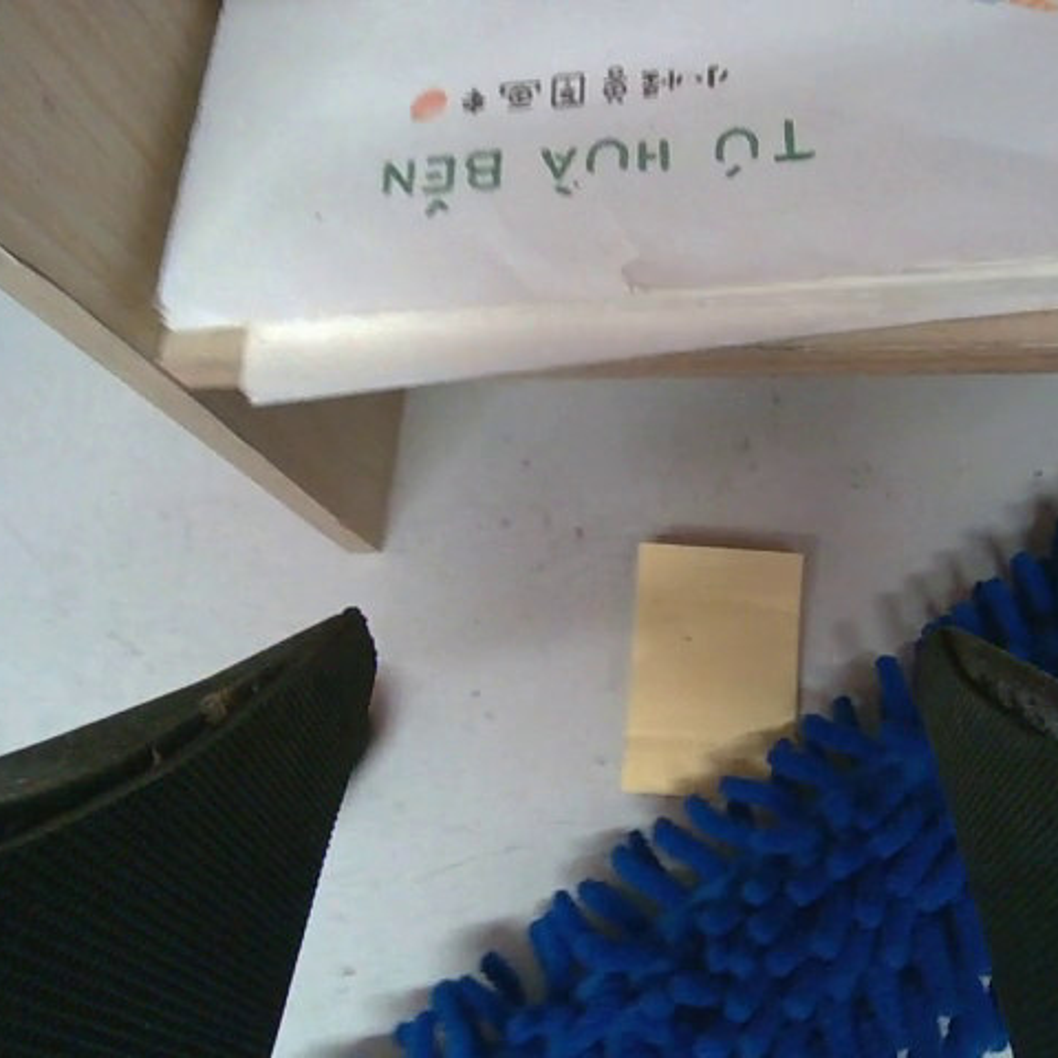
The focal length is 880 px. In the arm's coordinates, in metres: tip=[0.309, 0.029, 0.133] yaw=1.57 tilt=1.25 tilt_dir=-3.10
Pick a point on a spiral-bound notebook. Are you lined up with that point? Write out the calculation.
Spiral-bound notebook: at (439, 188)
Spot straight below the gripper: (692, 744)
Error right in the picture ≈ -0.041 m
Error up in the picture ≈ 0.089 m
Picture right, in the arm's axes = (cos(yaw), sin(yaw)) = (cos(1.57), sin(1.57)) = (0.001, 1.000)
Picture up, in the arm's axes = (-sin(yaw), cos(yaw)) = (-1.000, 0.001)
Move = error right × picture right + error up × picture up = -0.041 × (0.001, 1.000) + 0.089 × (-1.000, 0.001) = (-0.089, -0.041) m
Target = tip + move = (0.309, 0.029) + (-0.089, -0.041) = (0.220, -0.012) m
Distance to move = √((-0.089)² + (-0.041)²) = 0.098 m
Lined up (within 0.02 m)? 0.098 ≥ 0.02, so no
